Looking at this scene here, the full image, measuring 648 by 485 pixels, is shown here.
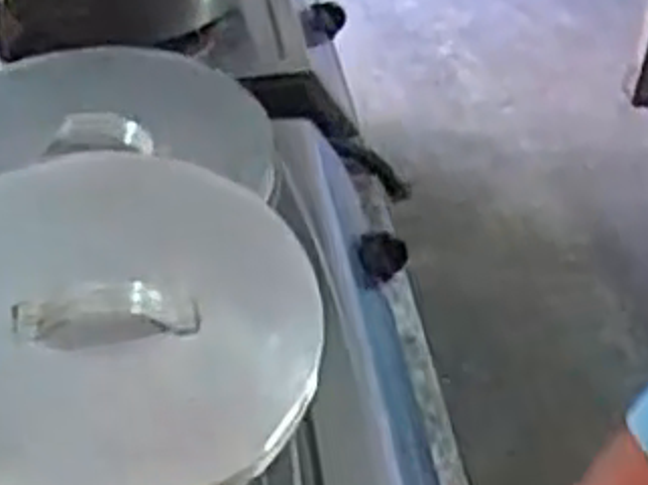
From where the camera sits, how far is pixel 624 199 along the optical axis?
71.30 inches

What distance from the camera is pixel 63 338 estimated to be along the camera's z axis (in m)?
0.673

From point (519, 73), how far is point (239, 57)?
1010 mm

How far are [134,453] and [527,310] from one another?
1053mm

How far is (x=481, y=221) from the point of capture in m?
1.730

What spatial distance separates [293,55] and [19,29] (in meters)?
0.260

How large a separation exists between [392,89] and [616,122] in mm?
355

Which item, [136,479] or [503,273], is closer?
[136,479]

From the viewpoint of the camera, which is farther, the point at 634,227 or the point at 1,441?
the point at 634,227

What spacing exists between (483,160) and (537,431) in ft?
1.580

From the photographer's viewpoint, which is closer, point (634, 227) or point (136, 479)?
point (136, 479)

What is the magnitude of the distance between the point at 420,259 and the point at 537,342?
192 mm

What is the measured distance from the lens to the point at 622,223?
5.834 ft

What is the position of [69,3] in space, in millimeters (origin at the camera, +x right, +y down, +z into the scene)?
(-224, -211, 1030)

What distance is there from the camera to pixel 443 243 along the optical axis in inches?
66.08

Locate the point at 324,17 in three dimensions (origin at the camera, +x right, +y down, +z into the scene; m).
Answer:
(0.000, -0.224, 1.180)

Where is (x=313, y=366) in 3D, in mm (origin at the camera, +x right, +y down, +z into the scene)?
(-7, 72, 711)

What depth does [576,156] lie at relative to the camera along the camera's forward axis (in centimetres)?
185.6

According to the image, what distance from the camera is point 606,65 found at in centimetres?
199.6

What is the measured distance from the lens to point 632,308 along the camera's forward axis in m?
1.650

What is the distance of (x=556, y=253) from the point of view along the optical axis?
5.613ft
